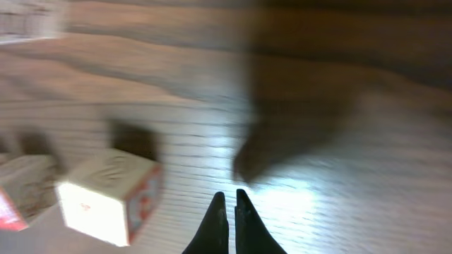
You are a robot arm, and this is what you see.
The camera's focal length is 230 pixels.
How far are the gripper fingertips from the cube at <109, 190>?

4.6 cm in a straight line.

